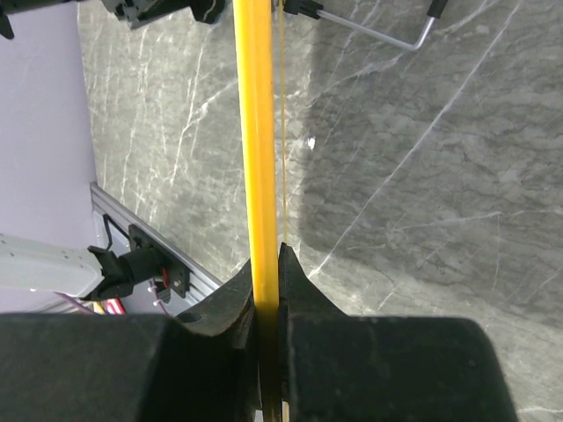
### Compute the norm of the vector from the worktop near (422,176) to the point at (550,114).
9.7 centimeters

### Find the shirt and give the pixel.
no shirt visible

